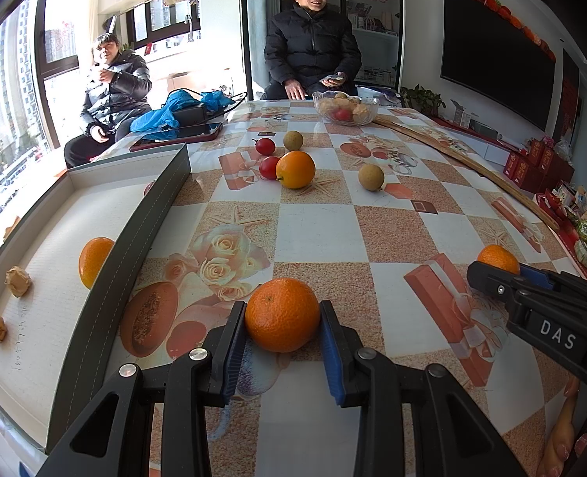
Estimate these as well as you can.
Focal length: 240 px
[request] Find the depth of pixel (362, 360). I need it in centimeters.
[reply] 7.1 cm
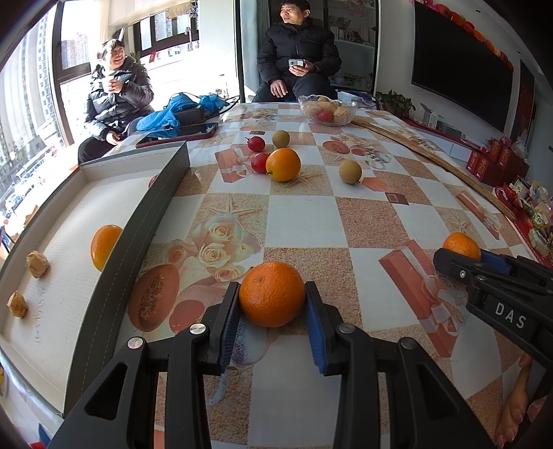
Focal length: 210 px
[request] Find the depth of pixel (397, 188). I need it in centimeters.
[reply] 21.5 cm
